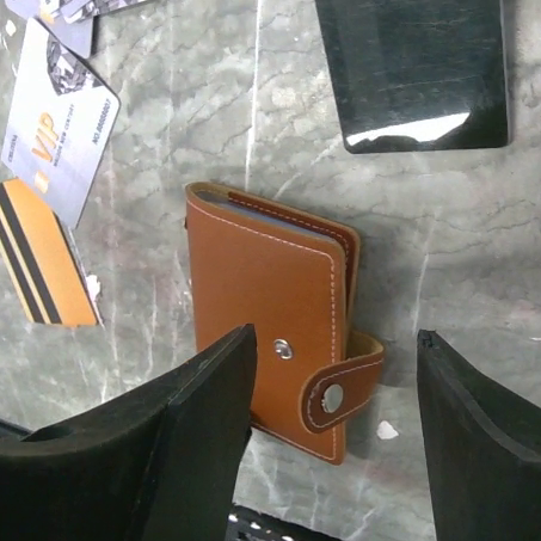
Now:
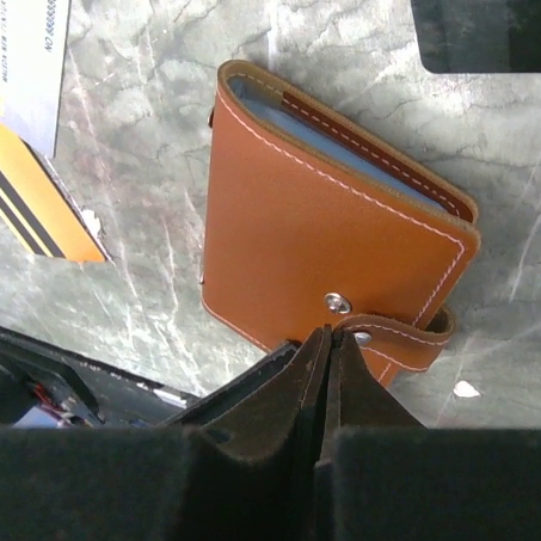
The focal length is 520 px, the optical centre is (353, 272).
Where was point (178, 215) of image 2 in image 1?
[166, 275]
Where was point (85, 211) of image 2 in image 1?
[90, 276]
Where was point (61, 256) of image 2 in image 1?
[58, 322]
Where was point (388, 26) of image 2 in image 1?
[324, 124]
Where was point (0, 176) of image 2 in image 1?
[26, 247]
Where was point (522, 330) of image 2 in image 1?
hidden
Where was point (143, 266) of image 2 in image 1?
[129, 328]
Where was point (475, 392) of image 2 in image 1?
[395, 432]
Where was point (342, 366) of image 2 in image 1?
on the gripper
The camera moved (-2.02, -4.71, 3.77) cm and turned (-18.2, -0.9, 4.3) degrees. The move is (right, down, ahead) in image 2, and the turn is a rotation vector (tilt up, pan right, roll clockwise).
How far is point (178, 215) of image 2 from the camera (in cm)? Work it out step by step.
Match in image 1: (166, 275)
Lens distortion: small
Without the rotation = (166, 275) rotated by (18.2, 0.9, -4.3) degrees = (161, 120)
Parallax in y = 120 - 215 = -95 px
Pixels from centre = 120 - 272 = -152 px
Depth = (focal length × move down - pixels from centre × move ahead) / parallax = (520 × (-4.71) - (-152) × 3.77) / (-95) = (-2449.2 - (-573.04)) / (-95) = -1876.16 / (-95) = 19.7 cm
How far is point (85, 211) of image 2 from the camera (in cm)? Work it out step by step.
Match in image 1: (90, 276)
Lens distortion: small
Without the rotation = (90, 276) rotated by (18.2, 0.9, -4.3) degrees = (84, 127)
Parallax in y = 127 - 211 = -84 px
Pixels from centre = 127 - 272 = -145 px
Depth = (focal length × move down - pixels from centre × move ahead) / parallax = (520 × (-4.71) - (-145) × 3.77) / (-84) = (-2449.2 - (-546.65)) / (-84) = -1902.55 / (-84) = 22.6 cm
